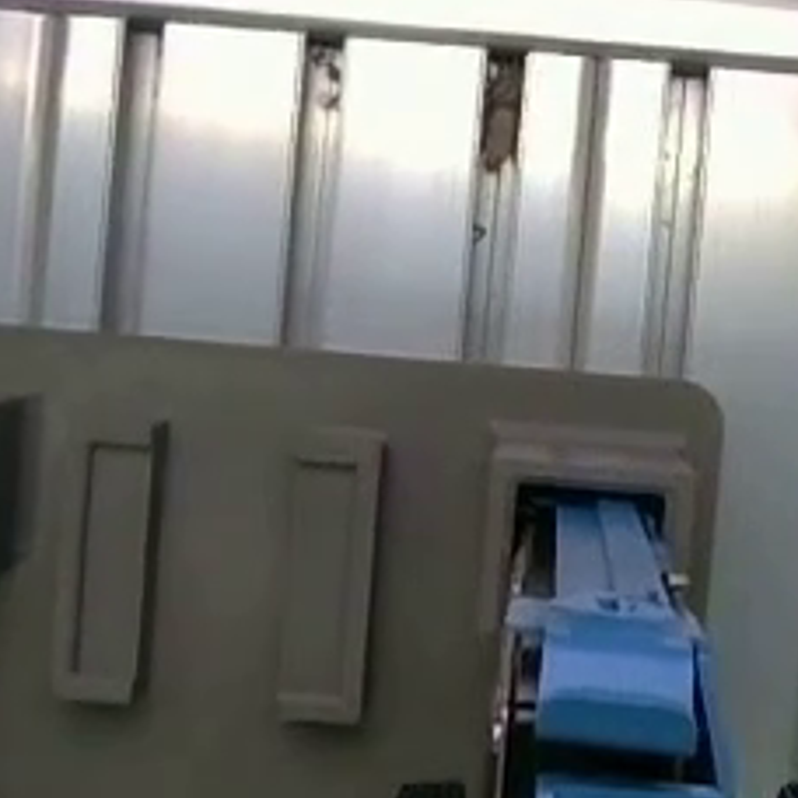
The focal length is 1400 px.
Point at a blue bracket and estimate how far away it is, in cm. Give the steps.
Position in the image: (631, 778)
Edge pixels: (536, 771), (728, 768)
Span in the image = sqrt((728 - 536)^2 + (771 - 768)^2) = 192 px
True span: about 2.1 cm
Distance = focal length * true span / span in the image = 1400 * 2.1 / 192 = 15.3 cm
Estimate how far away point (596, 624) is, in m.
0.16
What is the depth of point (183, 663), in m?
0.30
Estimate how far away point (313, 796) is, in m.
0.30
